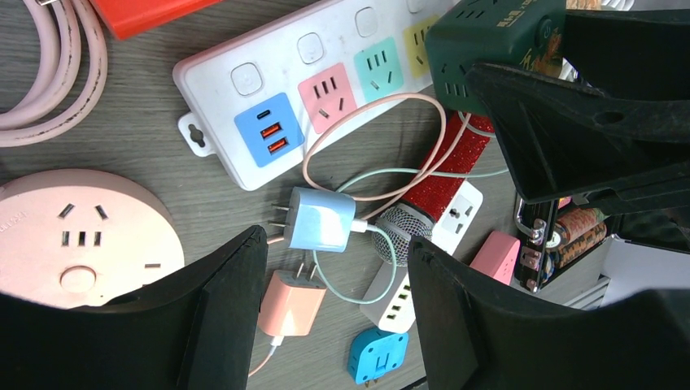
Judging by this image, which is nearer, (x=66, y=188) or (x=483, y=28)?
(x=66, y=188)

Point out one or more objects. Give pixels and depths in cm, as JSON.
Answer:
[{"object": "light blue charger", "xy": [320, 219], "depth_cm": 24.4}]

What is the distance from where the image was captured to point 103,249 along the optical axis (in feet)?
0.586

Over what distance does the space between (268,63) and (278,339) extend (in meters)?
0.204

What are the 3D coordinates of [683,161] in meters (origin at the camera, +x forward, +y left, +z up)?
(0.116, -0.112, 0.012)

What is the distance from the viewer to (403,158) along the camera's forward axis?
12.15 inches

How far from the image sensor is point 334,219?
0.813 ft

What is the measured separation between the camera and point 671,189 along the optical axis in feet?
0.400

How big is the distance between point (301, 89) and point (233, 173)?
6.3cm

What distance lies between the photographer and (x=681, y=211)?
150mm

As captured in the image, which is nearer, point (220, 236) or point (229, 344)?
point (229, 344)

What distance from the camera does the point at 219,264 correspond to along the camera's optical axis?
0.099 meters

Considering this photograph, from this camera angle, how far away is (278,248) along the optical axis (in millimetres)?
271

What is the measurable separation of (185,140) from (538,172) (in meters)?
0.198

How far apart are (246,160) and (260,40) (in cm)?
6.5

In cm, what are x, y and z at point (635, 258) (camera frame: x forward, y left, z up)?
(72.1, -60.3, -13.1)

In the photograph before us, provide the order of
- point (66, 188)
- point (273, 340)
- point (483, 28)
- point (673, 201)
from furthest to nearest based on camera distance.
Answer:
point (273, 340) > point (483, 28) > point (66, 188) > point (673, 201)

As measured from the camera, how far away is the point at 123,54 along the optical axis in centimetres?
18.0
